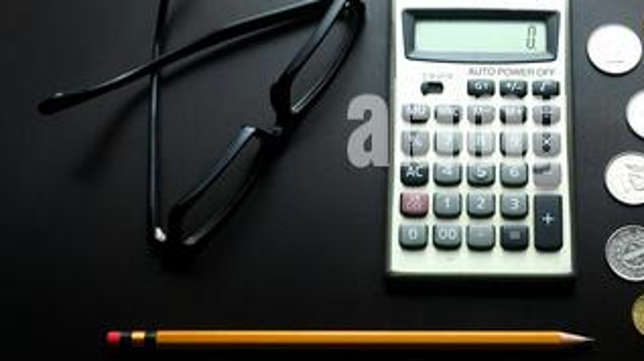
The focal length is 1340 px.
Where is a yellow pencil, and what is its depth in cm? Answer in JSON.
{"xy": [342, 337], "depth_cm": 52.6}
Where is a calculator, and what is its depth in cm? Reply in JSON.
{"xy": [478, 116], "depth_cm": 55.0}
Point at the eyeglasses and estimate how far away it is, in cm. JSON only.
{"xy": [246, 140], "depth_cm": 52.9}
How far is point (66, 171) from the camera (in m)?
0.550
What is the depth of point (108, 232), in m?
0.543
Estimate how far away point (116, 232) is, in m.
0.543
